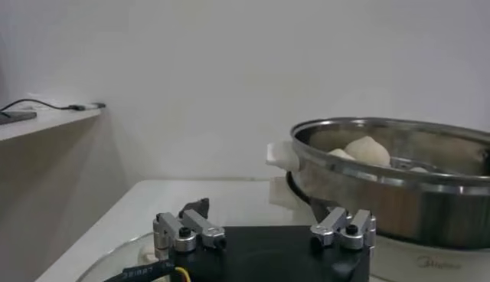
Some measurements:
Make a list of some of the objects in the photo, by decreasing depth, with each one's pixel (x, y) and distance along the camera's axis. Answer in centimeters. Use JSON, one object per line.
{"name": "white wall shelf", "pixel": [44, 119], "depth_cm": 52.3}
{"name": "white steamed bun", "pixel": [366, 149], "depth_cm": 41.6}
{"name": "white steamed bun", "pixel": [339, 152], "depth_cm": 35.7}
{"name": "stainless steel steamer pot", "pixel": [436, 189], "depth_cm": 22.4}

